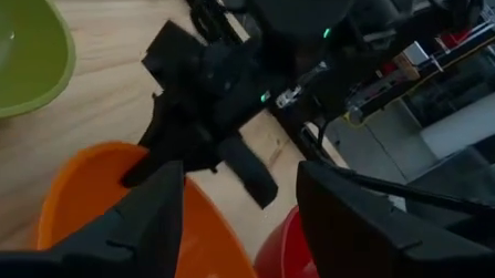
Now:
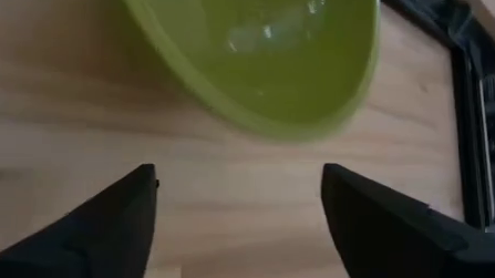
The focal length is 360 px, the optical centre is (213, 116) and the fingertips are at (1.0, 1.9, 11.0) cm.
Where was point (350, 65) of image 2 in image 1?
[59, 52]
